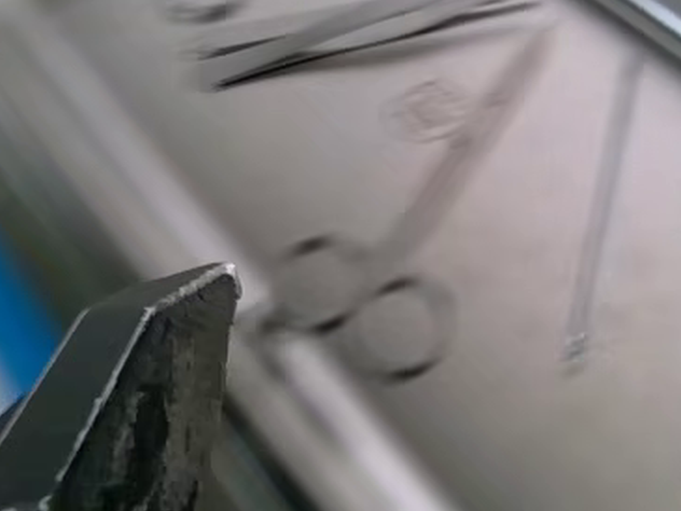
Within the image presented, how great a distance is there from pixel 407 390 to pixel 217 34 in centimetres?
13.5

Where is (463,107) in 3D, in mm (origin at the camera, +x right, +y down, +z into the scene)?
(38, -45, 220)

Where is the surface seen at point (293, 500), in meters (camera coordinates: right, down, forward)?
(-0.009, 0.049, 0.147)

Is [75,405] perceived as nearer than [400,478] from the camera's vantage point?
Yes

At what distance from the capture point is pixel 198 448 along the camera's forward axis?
8.6 cm

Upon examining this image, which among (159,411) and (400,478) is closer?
(159,411)

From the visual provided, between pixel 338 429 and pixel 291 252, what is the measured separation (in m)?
0.049

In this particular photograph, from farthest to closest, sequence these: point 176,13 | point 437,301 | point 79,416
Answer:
1. point 176,13
2. point 437,301
3. point 79,416

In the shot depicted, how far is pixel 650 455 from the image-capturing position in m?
0.157

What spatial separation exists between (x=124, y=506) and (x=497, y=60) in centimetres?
19.8

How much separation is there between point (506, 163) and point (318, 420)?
9.5 cm

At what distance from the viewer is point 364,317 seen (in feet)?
0.582

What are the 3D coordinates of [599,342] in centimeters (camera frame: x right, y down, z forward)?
(6.4, 2.1, 17.5)

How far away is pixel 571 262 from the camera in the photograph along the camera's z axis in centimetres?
18.9

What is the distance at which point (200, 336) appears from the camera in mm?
89

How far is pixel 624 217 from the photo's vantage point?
7.74 inches

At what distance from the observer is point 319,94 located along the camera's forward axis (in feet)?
0.729

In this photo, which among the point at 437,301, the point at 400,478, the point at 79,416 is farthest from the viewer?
the point at 437,301

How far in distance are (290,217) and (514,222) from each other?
2.37 inches

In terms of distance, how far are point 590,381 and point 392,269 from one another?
0.181 ft

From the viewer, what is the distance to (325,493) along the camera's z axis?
0.488ft

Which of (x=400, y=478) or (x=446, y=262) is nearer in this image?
(x=400, y=478)

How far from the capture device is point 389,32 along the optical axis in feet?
0.780
